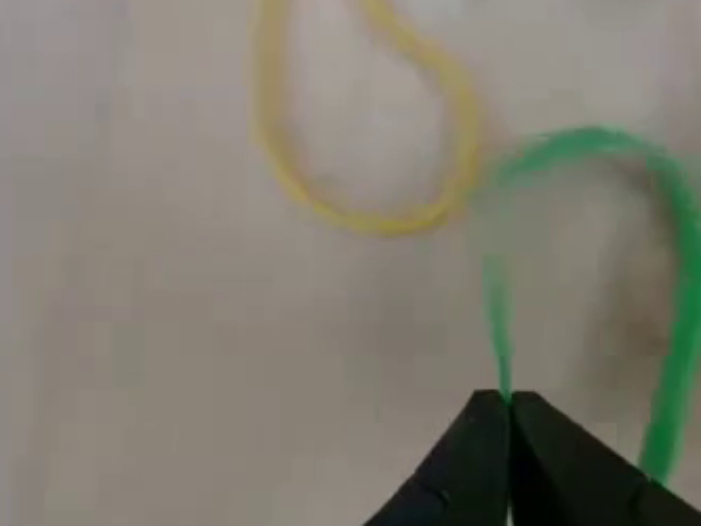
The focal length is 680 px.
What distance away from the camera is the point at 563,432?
0.278 feet

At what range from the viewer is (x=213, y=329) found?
0.128 metres

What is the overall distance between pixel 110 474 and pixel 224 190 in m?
0.060

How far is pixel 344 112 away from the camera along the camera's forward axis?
0.391 feet

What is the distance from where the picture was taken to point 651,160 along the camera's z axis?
11.2 centimetres

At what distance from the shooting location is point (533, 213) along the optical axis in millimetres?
116

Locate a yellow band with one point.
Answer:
(352, 108)

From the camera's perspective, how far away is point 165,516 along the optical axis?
5.28 inches

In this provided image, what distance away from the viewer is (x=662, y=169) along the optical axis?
0.112 metres

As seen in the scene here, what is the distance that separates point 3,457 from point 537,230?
0.111m

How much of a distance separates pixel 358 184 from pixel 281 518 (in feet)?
0.215

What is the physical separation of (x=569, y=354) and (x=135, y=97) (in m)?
0.089

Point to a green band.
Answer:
(678, 320)

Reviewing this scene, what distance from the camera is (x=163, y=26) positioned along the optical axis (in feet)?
0.399

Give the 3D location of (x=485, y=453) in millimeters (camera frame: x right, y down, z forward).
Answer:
(16, 23, 78)

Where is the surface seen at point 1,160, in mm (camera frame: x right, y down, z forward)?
(-62, -18, 129)
